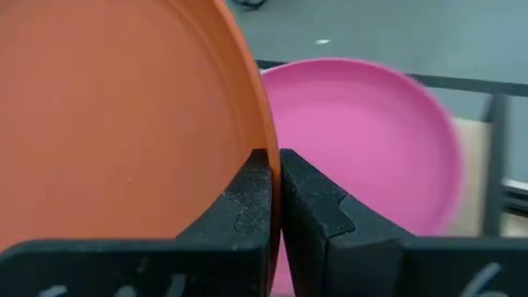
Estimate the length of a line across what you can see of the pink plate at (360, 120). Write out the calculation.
True span ≈ 16.7 cm
Edges: (278, 67), (461, 191)
Span in pixels = √((461 - 278)² + (191 - 67)²) = 221 px
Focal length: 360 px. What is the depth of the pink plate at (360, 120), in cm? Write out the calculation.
Depth = focal length · true span / span in pixels = 360 · 16.7 / 221 = 27.2 cm
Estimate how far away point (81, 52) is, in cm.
14.9
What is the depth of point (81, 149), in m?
0.15
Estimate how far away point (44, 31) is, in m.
0.15
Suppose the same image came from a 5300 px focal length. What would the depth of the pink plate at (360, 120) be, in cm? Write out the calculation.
Depth = focal length · true span / span in pixels = 5300 · 16.7 / 221 = 400.5 cm
